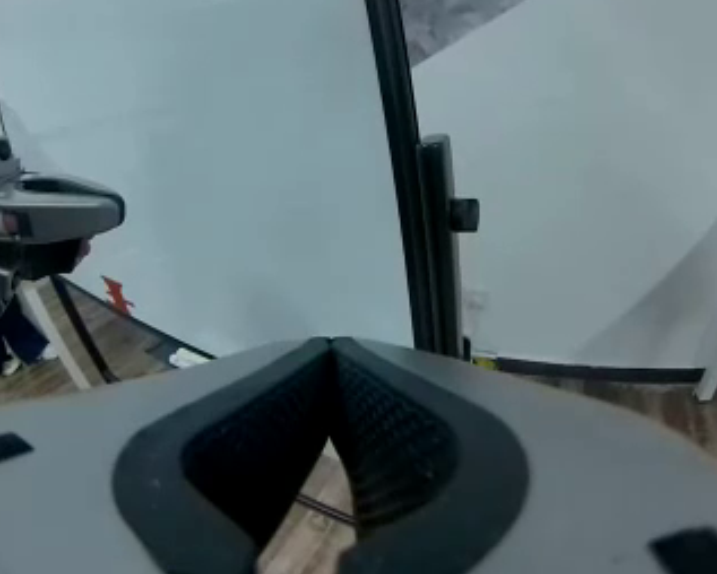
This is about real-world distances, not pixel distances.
**How distant is the spot at (188,141) from the spot at (616,364)? Tell me briefly.**
Somewhere around 1594 millimeters.

**Okay, how far behind the spot at (163,299) does the spot at (546,299) sit? Tell me briefly.**
Something like 679 millimeters.

**I want to know how far the spot at (496,353) is from the camera. Tell me briefly.**
About 1428 millimeters from the camera.

**Which sits in front relative to the camera, the spot at (616,364) or the spot at (593,186)? Answer in a sentence.**
It's the spot at (593,186).

**Give me the range from the camera to the spot at (188,141). Tell me briefly.**
Estimated at 312 millimeters.

**Check whether the distance from the camera to the spot at (381,163) is below 200 millimeters.**
no

